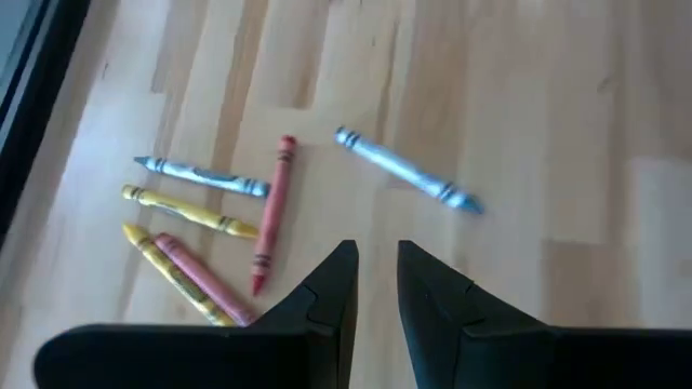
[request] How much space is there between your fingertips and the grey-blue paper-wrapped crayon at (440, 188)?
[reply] 90 mm.
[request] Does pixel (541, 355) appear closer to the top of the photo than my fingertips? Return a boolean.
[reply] False.
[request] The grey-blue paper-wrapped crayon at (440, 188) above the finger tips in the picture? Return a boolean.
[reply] True.
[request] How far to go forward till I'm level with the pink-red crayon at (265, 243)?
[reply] 77 mm.
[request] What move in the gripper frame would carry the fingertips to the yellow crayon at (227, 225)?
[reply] Left 79 mm / down 28 mm / forward 85 mm.
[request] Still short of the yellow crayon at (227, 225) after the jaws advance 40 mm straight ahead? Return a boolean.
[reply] True
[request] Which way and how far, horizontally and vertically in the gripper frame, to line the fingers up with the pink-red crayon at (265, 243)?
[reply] Left 56 mm / down 35 mm.
